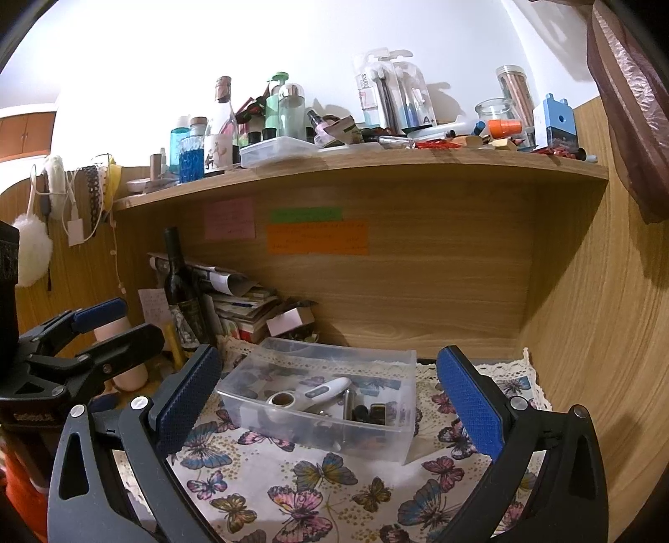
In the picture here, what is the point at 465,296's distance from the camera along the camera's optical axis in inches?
16.75

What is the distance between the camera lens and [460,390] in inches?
3.28

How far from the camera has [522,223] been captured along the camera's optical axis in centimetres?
35.1

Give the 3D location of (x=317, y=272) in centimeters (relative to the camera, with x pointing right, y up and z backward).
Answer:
(-2.2, 0.9, -50.6)

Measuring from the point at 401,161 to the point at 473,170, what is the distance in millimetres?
98

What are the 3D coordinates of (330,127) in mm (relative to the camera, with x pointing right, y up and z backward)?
(2, 133, -202)

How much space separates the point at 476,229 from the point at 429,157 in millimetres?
251

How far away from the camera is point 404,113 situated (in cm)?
33.7

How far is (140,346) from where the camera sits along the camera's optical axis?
102 mm

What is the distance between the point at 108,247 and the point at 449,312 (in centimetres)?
67.8

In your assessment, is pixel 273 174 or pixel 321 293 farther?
pixel 321 293

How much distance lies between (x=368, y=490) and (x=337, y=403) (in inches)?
6.39

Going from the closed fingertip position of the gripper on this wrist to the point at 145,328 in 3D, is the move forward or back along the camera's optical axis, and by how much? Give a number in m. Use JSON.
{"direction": "back", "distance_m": 0.023}

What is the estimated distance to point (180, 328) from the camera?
40.2 cm

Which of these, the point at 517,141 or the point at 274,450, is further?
the point at 274,450

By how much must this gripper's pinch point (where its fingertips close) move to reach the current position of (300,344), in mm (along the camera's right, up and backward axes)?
(-48, -75, -287)

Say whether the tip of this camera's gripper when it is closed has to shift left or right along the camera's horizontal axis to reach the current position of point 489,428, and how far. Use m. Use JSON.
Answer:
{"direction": "right", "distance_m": 0.050}

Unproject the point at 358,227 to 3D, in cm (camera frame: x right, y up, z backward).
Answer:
(5.5, 8.8, -45.4)

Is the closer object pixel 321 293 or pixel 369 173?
pixel 369 173

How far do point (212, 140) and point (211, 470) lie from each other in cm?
43.8

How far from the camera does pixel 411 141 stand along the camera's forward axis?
209 millimetres

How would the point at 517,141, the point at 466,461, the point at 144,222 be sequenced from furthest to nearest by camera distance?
the point at 144,222 > the point at 466,461 > the point at 517,141

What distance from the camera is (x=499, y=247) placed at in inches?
14.95

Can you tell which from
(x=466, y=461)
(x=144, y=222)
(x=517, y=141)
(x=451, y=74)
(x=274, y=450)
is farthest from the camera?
(x=144, y=222)

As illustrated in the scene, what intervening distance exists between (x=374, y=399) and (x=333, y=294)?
21.8 centimetres

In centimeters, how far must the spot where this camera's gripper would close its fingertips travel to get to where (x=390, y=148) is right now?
18.5

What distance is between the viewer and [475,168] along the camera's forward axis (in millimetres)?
212
